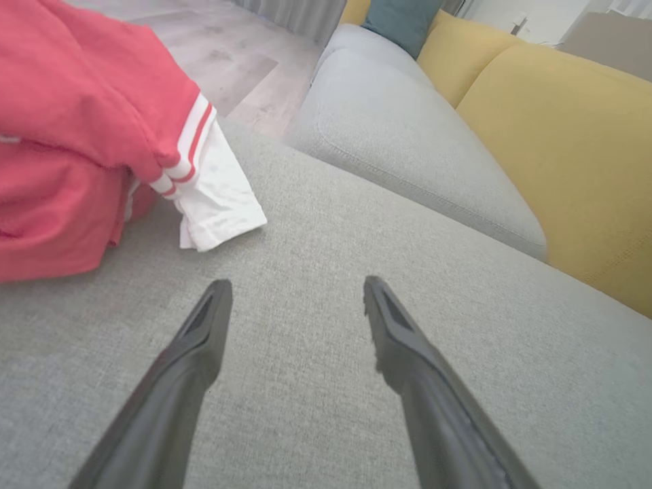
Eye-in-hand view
Is the point at column 149, row 60 located more distant from the camera compared to the point at column 15, row 153?
A) Yes
B) No
Answer: A)
Measure the straight-line distance from the point at column 357, row 184 to the point at column 521, row 88.
A) 1.00 m
B) 2.13 m
C) 4.53 m
Answer: A)
Which is the closer of the two, the point at column 357, row 184 or the point at column 521, row 88?
A) the point at column 357, row 184
B) the point at column 521, row 88
Answer: A)
How far would I have to move to get from the point at column 15, row 153 to the point at column 407, row 90 in a straight line?
A) 2.16 m
B) 1.09 m
C) 4.30 m
Answer: B)
